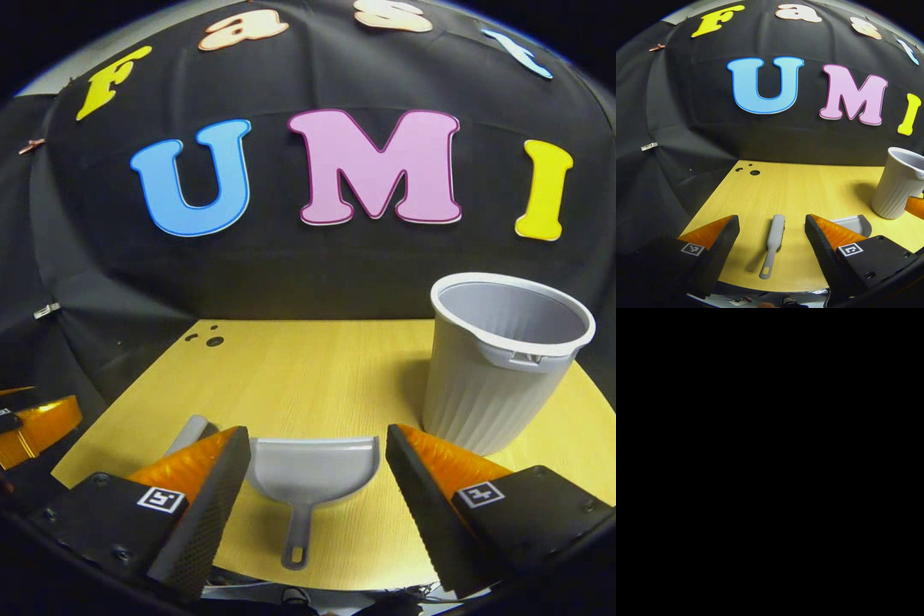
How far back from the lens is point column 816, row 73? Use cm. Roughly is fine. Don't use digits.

forty-seven centimetres

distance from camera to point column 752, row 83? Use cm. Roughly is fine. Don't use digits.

fifty-two centimetres

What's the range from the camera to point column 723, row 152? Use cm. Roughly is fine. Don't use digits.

seventy-three centimetres

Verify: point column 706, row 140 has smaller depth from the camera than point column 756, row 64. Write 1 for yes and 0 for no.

0

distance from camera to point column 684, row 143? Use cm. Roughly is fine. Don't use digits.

sixty-six centimetres

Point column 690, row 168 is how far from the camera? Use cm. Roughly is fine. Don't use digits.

seventy-one centimetres

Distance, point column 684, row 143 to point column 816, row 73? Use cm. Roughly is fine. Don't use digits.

seventy-eight centimetres

